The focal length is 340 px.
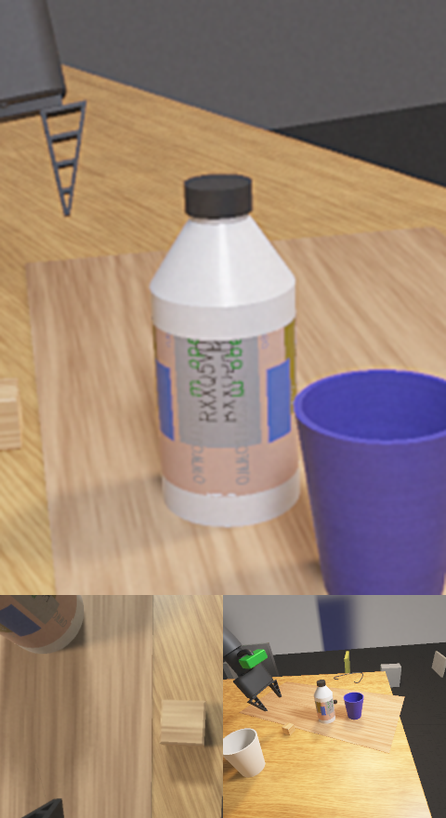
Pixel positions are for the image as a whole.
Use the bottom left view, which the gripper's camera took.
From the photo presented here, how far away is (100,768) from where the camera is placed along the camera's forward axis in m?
0.25

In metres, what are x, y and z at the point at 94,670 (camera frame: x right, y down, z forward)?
(-0.012, -0.027, 0.267)

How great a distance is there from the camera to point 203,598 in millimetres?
254

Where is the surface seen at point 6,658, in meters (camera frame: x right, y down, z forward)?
(-0.081, -0.037, 0.288)

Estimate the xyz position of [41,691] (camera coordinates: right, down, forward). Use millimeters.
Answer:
(-53, -10, 276)

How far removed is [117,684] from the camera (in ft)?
0.85

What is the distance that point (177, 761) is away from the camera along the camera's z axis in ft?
0.79

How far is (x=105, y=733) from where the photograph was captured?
0.26 metres

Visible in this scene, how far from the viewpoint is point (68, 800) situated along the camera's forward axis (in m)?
0.26

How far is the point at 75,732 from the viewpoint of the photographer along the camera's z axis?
0.866ft

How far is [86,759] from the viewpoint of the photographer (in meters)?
0.26

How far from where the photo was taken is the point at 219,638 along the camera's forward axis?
247 mm
